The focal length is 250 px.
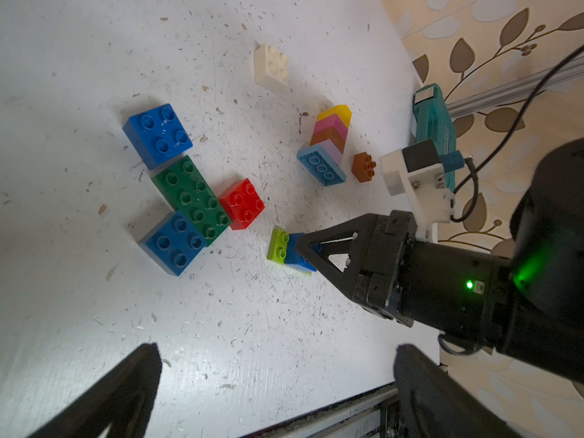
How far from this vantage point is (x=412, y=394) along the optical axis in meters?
0.085

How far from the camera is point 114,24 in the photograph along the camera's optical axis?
163 millimetres

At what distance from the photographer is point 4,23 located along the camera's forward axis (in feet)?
0.406

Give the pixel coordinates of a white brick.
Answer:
(271, 68)

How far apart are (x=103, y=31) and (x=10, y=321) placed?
176 mm

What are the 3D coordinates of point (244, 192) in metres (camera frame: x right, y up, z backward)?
(-0.042, 0.022, -0.209)

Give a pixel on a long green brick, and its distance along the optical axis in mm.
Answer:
(192, 199), 185 mm

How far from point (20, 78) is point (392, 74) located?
0.604 meters

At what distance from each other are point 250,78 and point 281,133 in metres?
0.061

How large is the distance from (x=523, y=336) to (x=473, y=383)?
0.679 metres

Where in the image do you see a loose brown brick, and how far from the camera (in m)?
(364, 167), 0.383 m

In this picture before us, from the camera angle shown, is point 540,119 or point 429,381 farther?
point 540,119

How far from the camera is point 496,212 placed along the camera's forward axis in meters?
0.702

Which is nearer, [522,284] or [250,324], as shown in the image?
[522,284]

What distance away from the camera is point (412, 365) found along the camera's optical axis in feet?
0.281

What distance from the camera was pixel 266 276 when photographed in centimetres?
24.6

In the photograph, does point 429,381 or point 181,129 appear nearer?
point 429,381

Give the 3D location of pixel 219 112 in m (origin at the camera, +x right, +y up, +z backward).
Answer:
(-0.067, 0.091, -0.220)

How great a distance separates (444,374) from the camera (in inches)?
3.11

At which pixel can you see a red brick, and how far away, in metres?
(241, 203), 0.202 metres

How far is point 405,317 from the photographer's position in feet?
0.639
